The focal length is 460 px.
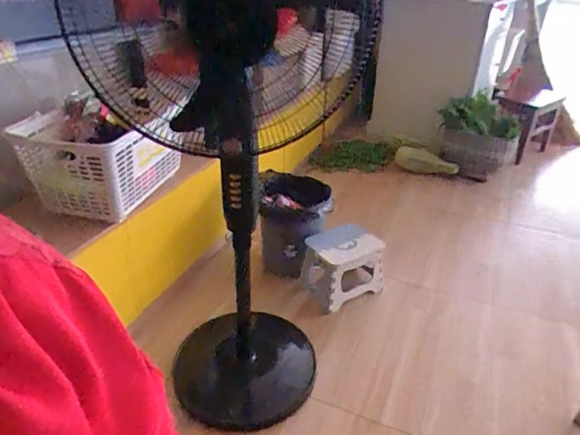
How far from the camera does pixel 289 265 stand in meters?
1.507

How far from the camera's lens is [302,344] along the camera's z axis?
55.00 inches

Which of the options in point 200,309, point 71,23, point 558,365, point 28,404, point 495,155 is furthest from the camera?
point 495,155

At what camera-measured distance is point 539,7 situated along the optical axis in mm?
2026

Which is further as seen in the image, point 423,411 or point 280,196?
point 280,196

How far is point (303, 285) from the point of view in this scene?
1501mm

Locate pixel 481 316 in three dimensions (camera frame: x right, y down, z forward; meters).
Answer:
(0.544, 0.280, 1.316)

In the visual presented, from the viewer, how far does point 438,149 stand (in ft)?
7.248

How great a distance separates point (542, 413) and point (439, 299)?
411 millimetres

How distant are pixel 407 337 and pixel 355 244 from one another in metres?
0.323

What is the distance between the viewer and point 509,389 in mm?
1197

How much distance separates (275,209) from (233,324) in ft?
1.237

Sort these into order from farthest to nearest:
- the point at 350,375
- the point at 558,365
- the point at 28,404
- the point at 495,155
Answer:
the point at 495,155 > the point at 350,375 > the point at 558,365 > the point at 28,404

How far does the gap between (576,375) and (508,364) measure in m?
0.152

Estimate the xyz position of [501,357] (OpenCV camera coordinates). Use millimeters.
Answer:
(565, 374, 1242)

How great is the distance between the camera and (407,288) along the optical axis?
1.559 meters

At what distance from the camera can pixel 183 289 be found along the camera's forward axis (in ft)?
5.378

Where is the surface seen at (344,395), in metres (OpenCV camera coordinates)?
(0.161, 0.529, 1.381)

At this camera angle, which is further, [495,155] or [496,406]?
[495,155]

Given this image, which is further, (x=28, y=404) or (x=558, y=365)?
(x=558, y=365)

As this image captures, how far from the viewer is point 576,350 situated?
46.03 inches

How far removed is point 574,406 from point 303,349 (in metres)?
0.706

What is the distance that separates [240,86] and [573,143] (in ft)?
7.584
